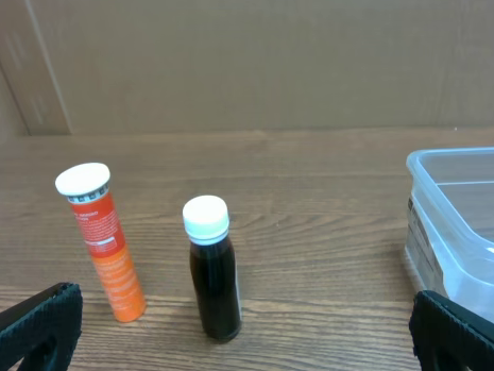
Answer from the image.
- The orange tube should sit in the middle of the final image. Adding canvas is not allowed, only trimming: which side, right or left?
= right
- Suppose the image is cut in two down the middle and only the left piece is saved. Is the orange tube in the saved piece?
= yes
